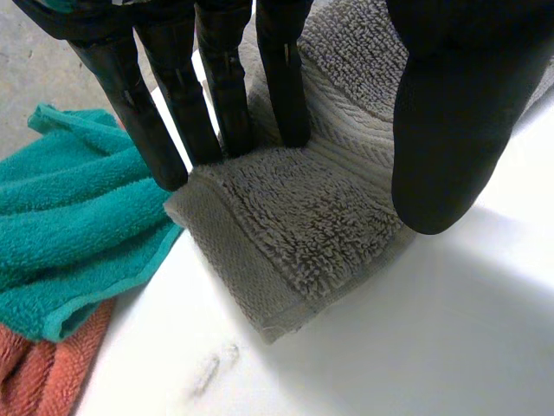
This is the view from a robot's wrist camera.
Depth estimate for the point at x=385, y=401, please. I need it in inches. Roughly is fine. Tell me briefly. Along the camera's viewing axis, the point at x=385, y=401 is 4 in out.
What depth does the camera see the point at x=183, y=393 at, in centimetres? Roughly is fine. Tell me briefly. The point at x=183, y=393 sits 13 cm from the camera.
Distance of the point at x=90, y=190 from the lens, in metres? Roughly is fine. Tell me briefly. The point at x=90, y=190 is at a depth of 0.23 m.
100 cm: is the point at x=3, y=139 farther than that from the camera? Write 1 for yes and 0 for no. 0
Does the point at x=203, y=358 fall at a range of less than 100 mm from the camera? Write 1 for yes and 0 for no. 0
